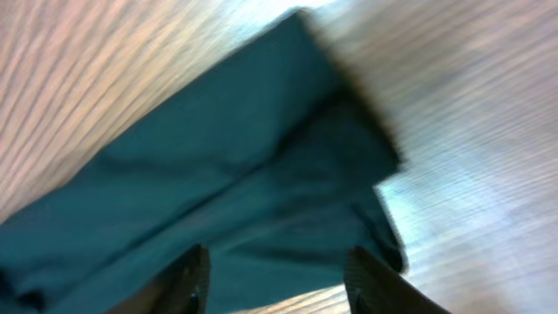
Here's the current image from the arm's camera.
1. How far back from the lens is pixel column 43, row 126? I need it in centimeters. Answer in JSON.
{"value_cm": 20.9}
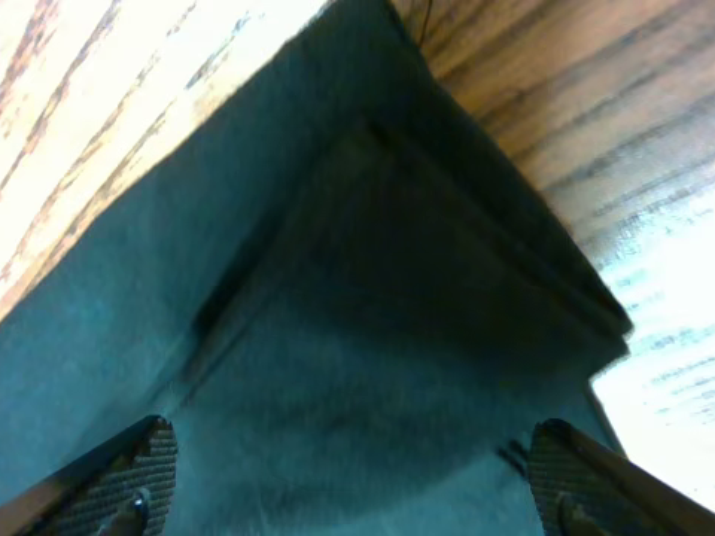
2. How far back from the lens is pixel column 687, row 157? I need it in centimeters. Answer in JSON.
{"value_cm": 8.4}
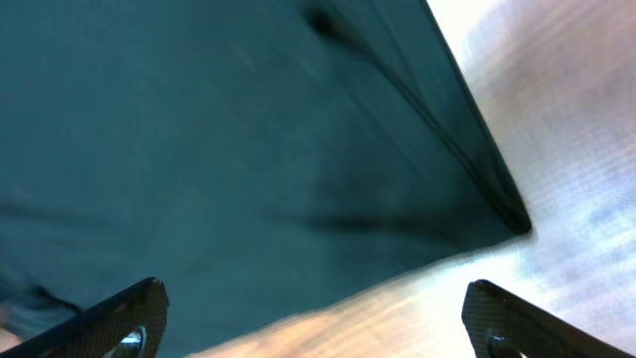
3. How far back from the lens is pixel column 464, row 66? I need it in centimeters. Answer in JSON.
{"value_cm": 13.4}
